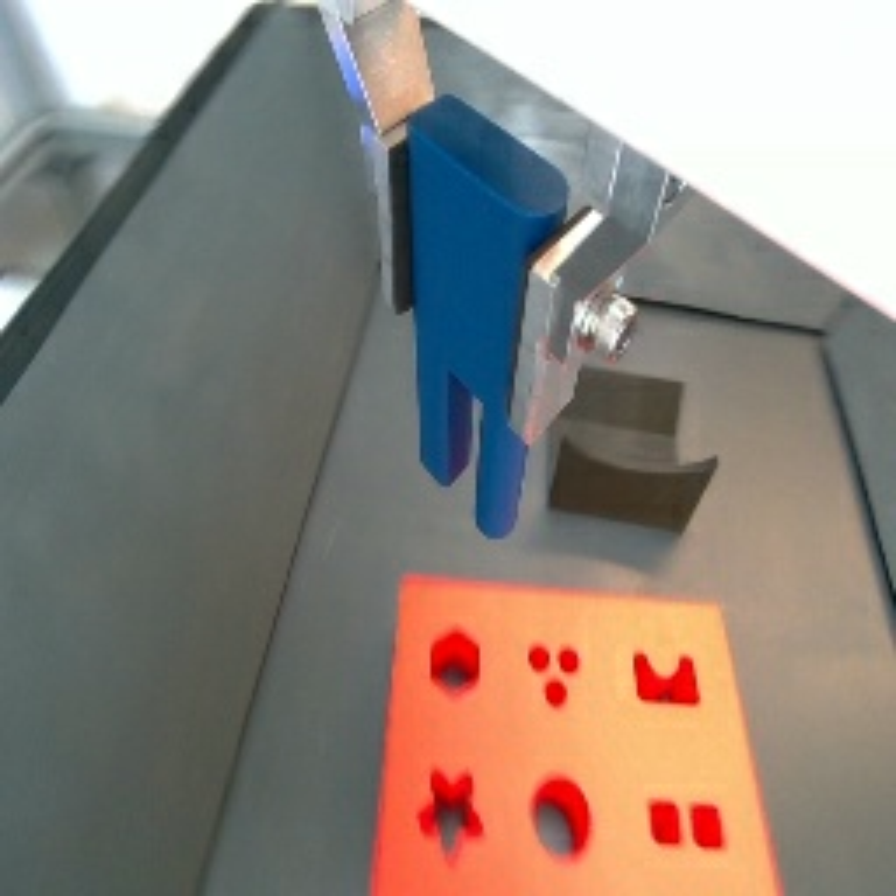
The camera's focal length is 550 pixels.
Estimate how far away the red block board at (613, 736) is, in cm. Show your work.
True size ≈ 22.6 cm
Edge pixels: (390, 736), (743, 736)
Size in pixels = 743 - 390 = 353 px
Distance = focal length * true size / size in pixels = 550 * 22.6 / 353 = 35.2 cm
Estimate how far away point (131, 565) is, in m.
0.353
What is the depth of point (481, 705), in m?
0.356
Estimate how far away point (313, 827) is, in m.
0.366
